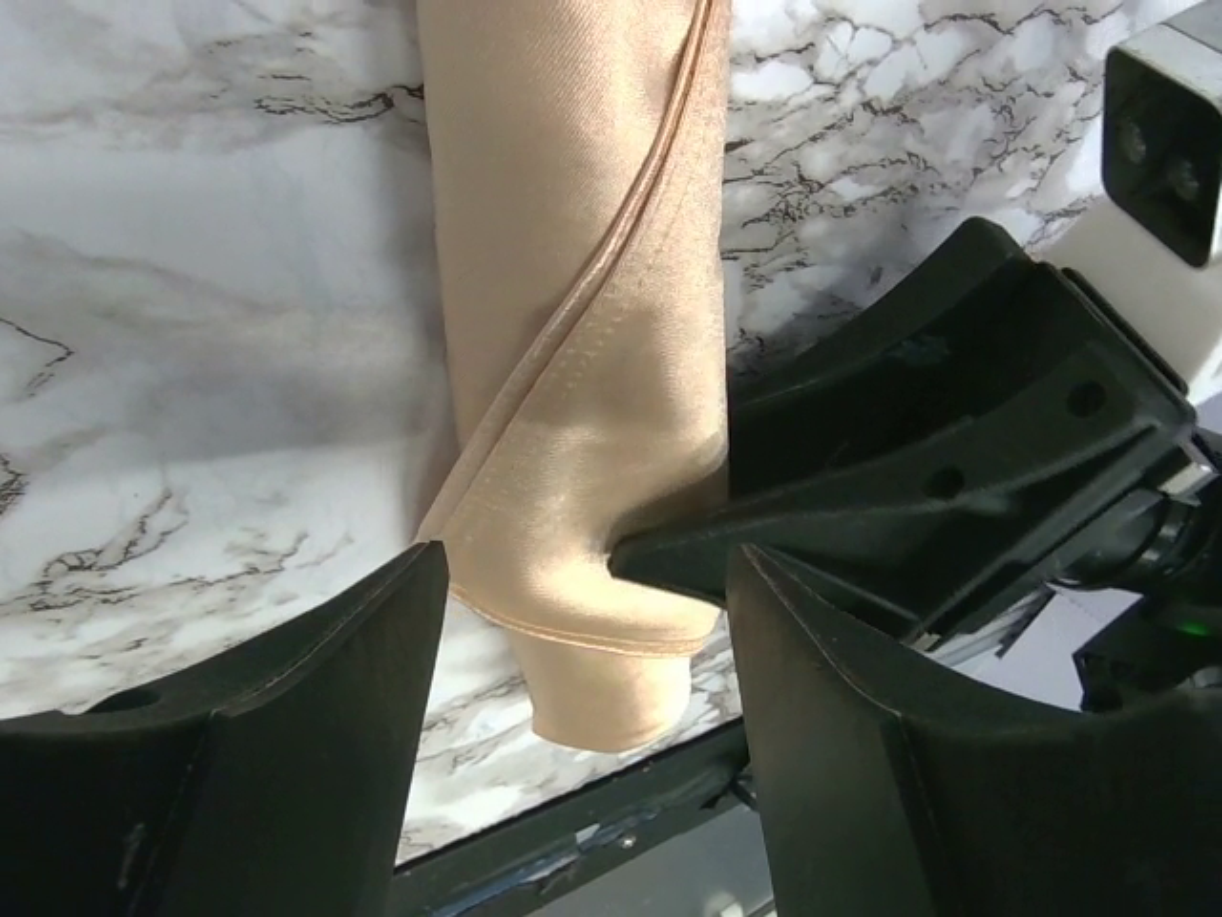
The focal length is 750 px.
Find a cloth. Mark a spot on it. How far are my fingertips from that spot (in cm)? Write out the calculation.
Where the fingertips would meet: at (584, 562), depth ~ 14.9 cm
Cloth: at (575, 109), depth ~ 11.8 cm
Forward = object depth - fingertip depth = 11.8 - 14.9 = -3.1 cm
Right of the fingertips ~ 0.0 cm
Down from the fingertips ~ -7.5 cm
Straight-line distance = sqrt(forward**2 + right**2 + down**2) = sqrt((-3.1)**2 + 0.0**2 + (-7.5)**2) = 8.1 cm
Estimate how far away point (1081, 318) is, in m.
0.174
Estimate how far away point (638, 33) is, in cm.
11.6
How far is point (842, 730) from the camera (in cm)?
7.5
